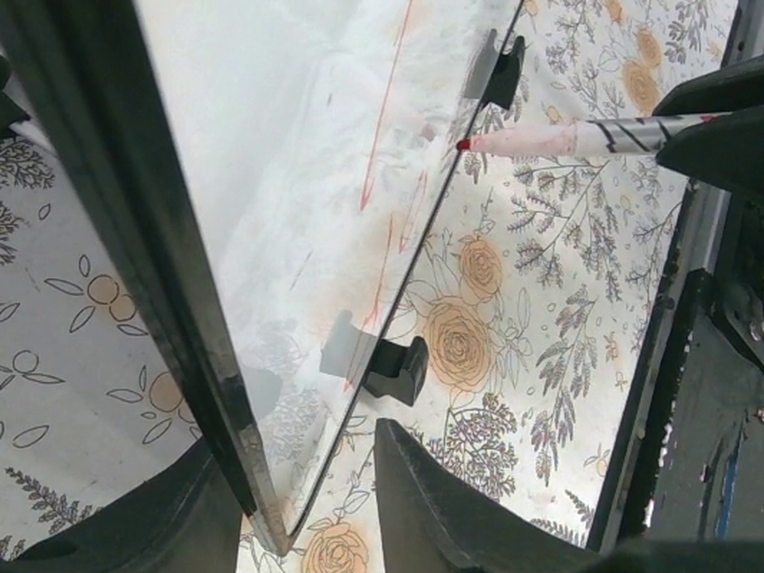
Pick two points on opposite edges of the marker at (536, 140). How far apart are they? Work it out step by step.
True span ≈ 5.9 cm
Endpoints: (455, 145), (675, 134)
Apparent span = √((675 − 455)² + (145 − 134)²) = 220 px
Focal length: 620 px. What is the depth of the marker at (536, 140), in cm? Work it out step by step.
Distance from the camera = focal length × true span ÷ apparent span = 620 × 5.9 ÷ 220 = 16.6 cm
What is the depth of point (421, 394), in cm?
24.6
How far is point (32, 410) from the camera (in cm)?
17.1
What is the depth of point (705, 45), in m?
0.464
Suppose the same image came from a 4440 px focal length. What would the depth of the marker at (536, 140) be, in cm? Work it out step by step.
Distance from the camera = focal length × true span ÷ apparent span = 4440 × 5.9 ÷ 220 = 119.1 cm
